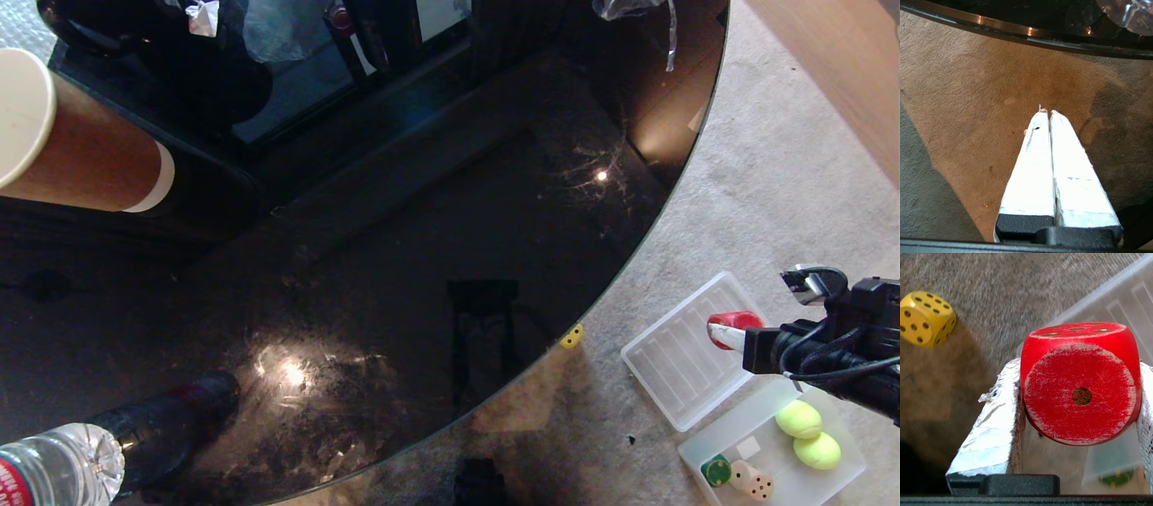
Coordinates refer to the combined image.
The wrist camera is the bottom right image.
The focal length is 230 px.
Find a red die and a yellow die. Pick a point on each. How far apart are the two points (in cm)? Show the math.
Red die: pixel (1080, 385), depth ≈ 9.4 cm
Yellow die: pixel (924, 319), depth ≈ 25.5 cm
Gap in the image plane ≈ 17.4 cm
Depth gap = 25.5 - 9.4 = 16.1 cm
Straight-line distance = √(gap in the image plane² + depth gap²) = √(17.4² + 16.1²) = 23.7 cm
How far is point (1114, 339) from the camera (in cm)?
9.2
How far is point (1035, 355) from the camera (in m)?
0.093
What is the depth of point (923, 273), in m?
0.279
